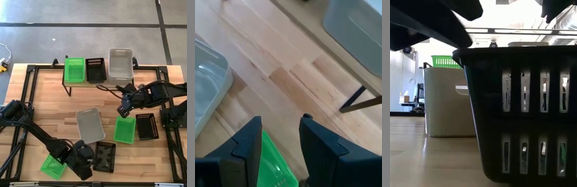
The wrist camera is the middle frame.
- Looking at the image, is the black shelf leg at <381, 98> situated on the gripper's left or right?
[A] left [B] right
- [B]
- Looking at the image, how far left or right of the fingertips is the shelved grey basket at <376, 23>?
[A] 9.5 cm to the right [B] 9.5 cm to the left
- [A]
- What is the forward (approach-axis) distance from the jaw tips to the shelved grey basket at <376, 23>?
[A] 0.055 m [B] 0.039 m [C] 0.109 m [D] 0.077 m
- [D]
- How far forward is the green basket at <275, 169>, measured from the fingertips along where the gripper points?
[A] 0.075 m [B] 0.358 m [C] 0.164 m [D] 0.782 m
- [C]
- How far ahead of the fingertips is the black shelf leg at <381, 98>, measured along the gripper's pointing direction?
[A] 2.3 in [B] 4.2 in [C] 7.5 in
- [B]
